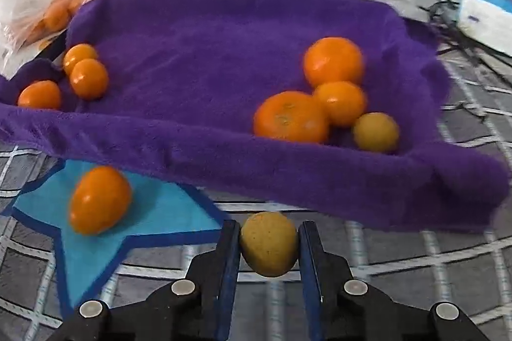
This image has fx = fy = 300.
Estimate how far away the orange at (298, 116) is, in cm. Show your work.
Actual size ≈ 3.9 cm
Opposite edges: (256, 112), (327, 119)
Size in pixels = sqrt((327 - 256)^2 + (119 - 112)^2) = 71 px
Depth = focal length * actual size / size in pixels = 300 * 3.9 / 71 = 16.5 cm
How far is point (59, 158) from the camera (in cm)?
18.0
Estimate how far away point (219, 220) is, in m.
0.16
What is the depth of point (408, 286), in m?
0.13
